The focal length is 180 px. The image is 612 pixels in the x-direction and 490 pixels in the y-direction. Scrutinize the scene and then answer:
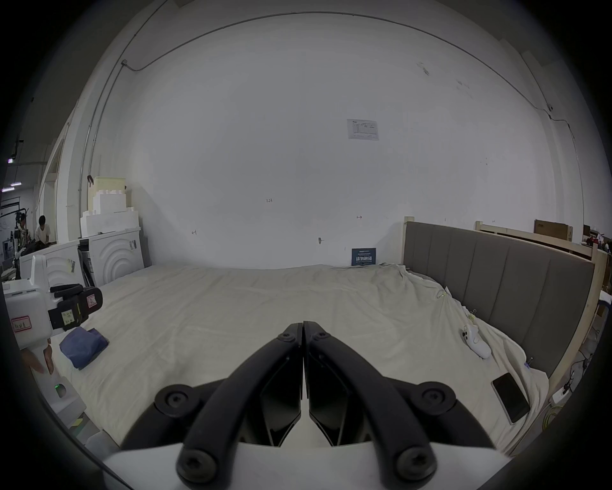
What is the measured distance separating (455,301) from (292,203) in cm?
105.9

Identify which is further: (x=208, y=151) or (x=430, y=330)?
(x=208, y=151)

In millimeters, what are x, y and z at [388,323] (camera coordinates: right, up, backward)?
(265, -251, -515)

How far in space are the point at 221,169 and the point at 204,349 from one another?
1.178m

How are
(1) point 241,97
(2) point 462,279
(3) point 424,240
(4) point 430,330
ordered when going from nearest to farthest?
(4) point 430,330, (2) point 462,279, (3) point 424,240, (1) point 241,97

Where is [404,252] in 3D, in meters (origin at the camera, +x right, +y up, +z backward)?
(0.643, -0.047, -1.075)

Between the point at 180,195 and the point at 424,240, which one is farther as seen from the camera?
the point at 180,195

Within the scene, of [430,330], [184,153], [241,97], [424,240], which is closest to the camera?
[430,330]

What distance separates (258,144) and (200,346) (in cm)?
122.1

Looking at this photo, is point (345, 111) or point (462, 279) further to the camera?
point (345, 111)

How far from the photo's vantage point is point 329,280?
928 millimetres

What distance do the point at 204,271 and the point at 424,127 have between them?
194.7 cm

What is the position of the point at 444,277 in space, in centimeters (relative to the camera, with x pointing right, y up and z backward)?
(60.8, -14.0, -63.9)

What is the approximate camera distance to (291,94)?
102.7 centimetres

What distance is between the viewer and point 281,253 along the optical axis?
124.2 centimetres

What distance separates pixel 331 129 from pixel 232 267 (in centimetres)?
122.8

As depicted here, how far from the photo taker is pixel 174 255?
1.289 meters

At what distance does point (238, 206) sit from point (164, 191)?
30.09 inches

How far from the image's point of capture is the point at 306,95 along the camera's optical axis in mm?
1026

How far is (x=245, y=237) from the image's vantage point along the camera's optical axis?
1235 mm

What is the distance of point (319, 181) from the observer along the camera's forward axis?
115.0cm

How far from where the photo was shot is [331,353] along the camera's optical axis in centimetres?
7.0

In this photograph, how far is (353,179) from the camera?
1.136m
